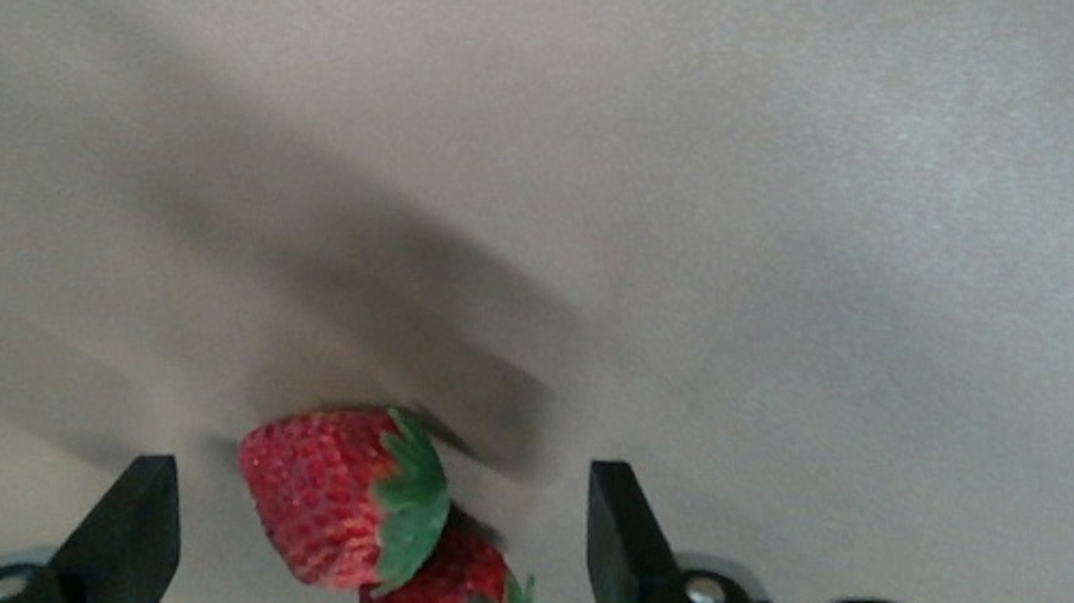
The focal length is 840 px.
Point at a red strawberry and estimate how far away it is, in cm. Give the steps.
Pixel: (345, 483)
Opposite edges: (258, 507), (447, 492)
Span in the image = sqrt((447 - 258)**2 + (507 - 492)**2) = 190 px
Real span ~ 3.3 cm
Depth = focal length * real span / span in the image = 840 * 3.3 / 190 = 14.6 cm
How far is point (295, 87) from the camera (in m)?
0.142
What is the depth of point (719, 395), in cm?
15.9
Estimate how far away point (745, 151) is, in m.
0.145
